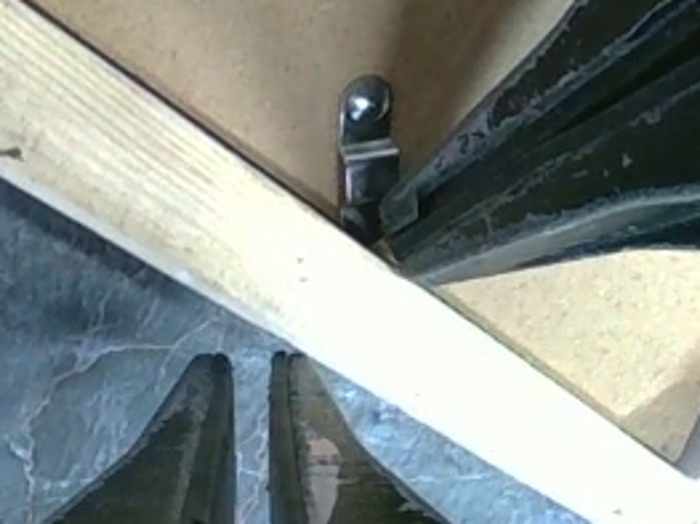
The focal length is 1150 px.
Q1. Quick sanity check: the spot at (91, 496) more than 20 centimetres out from the camera?
A) Yes
B) No
A1. B) No

Q2. Distance between the spot at (259, 429) and the spot at (610, 97) please
A) 13.0 centimetres
B) 5.1 centimetres
C) 20.6 centimetres
D) 8.2 centimetres
A2. D) 8.2 centimetres

Q3. closer to camera: the spot at (78, 22) or the spot at (259, 429)?
A) the spot at (259, 429)
B) the spot at (78, 22)
A3. B) the spot at (78, 22)

Q4. I want to know how far the spot at (626, 453) is from the camera.
A) 18.7 centimetres
B) 12.2 centimetres
A4. A) 18.7 centimetres

Q5. Distance of the spot at (163, 14) from the lens?
A) 5.8 centimetres
B) 2.7 centimetres
C) 12.5 centimetres
D) 1.2 centimetres
A5. C) 12.5 centimetres

Q6. What distance separates the spot at (41, 160) from the camera?
A) 6.0 centimetres
B) 21.8 centimetres
C) 11.4 centimetres
A6. C) 11.4 centimetres

